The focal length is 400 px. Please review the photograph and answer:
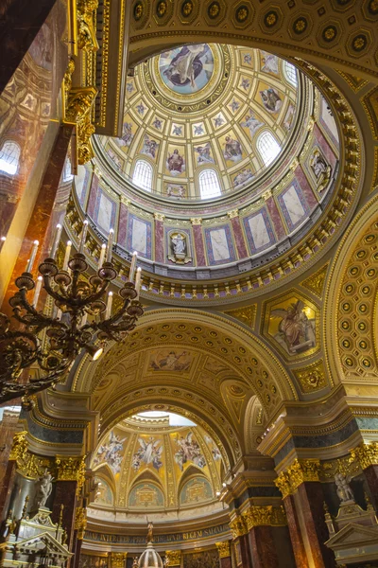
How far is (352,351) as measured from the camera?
12969mm

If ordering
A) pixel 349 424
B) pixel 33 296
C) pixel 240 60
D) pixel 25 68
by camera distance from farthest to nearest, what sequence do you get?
pixel 240 60 > pixel 349 424 > pixel 33 296 > pixel 25 68

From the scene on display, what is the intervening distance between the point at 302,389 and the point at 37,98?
12315mm

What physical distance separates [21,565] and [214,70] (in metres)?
19.2

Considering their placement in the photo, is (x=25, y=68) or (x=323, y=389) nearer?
(x=25, y=68)

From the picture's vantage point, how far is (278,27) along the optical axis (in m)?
7.02

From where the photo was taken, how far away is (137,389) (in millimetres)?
17719

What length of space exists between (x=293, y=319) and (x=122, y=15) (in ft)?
36.3

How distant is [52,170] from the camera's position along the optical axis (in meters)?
5.30

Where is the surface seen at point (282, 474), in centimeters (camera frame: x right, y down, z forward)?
(307, 628, 1320)

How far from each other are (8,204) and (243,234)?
43.7ft

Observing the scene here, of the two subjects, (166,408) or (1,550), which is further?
(166,408)

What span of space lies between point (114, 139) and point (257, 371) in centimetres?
1112

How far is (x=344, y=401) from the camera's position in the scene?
38.8 ft

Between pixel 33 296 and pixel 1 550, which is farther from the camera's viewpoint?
pixel 1 550

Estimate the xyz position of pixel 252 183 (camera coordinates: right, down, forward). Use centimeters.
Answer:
(271, -427, 1700)

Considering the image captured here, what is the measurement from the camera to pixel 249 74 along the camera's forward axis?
17.4 metres

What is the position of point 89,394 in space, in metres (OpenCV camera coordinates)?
(-3.03, 3.34, 12.15)

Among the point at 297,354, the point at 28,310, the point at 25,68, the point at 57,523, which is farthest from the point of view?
the point at 297,354

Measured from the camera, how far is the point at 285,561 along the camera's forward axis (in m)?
13.5

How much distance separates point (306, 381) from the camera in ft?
44.7

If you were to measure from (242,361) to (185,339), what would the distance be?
7.71ft

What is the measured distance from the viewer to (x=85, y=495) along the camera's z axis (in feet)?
50.3
